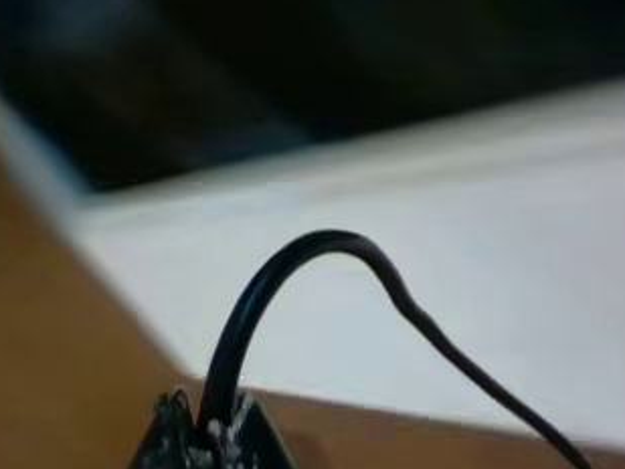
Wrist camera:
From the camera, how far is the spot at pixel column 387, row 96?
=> 62.2 cm
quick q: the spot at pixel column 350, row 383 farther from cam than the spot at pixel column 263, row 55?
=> yes
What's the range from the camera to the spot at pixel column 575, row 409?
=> 73.0 cm
